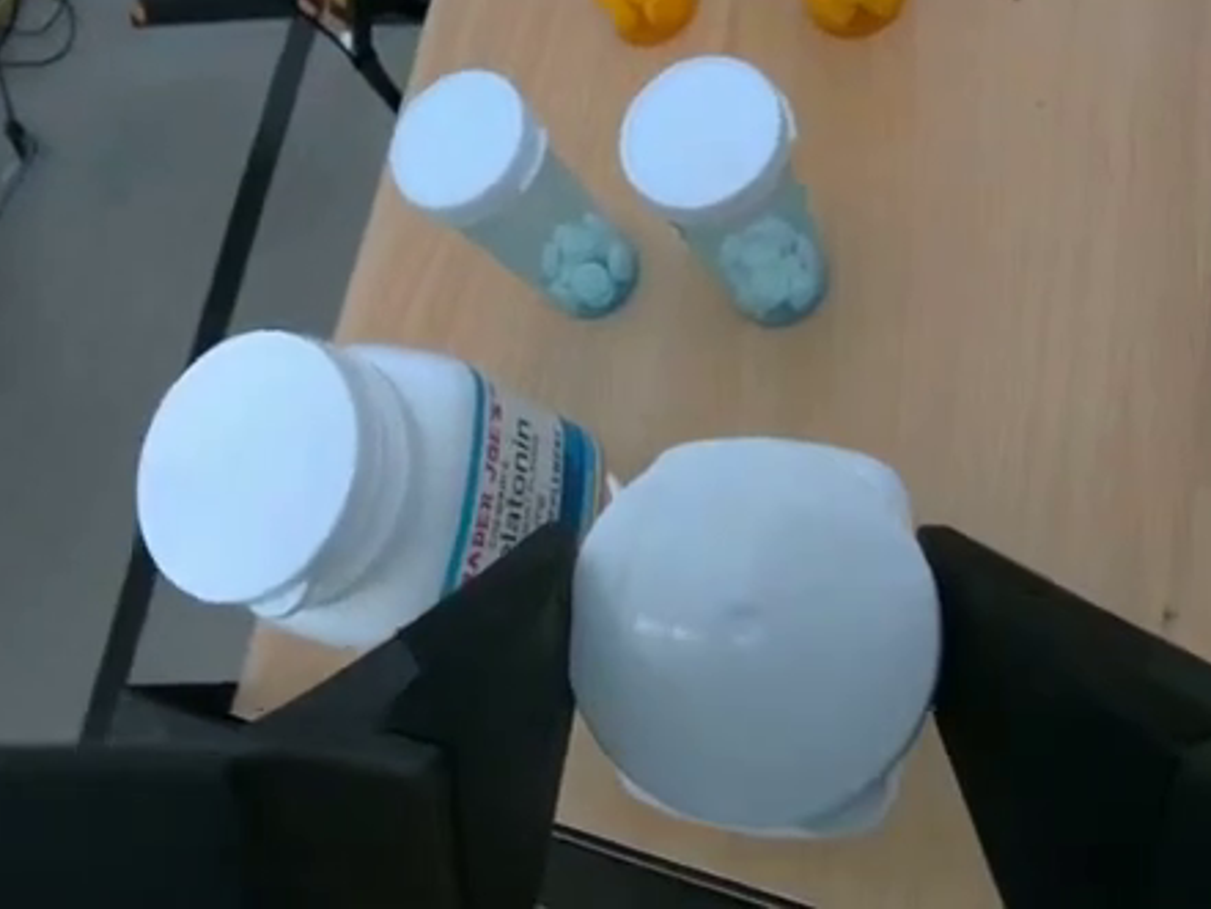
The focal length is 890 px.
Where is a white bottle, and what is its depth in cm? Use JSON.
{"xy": [350, 470], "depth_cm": 11.7}
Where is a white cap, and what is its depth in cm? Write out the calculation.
Pixel: (468, 141)
Edges: (404, 193), (525, 102)
Size in pixels = sqrt((525 - 404)^2 + (193 - 102)^2) = 151 px
Actual size: about 2.6 cm
Distance from the camera = focal length * actual size / size in pixels = 890 * 2.6 / 151 = 15.3 cm
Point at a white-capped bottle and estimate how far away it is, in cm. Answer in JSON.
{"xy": [709, 130], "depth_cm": 13.6}
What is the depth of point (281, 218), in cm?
157.5
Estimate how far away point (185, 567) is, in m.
0.120
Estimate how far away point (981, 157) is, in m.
0.181
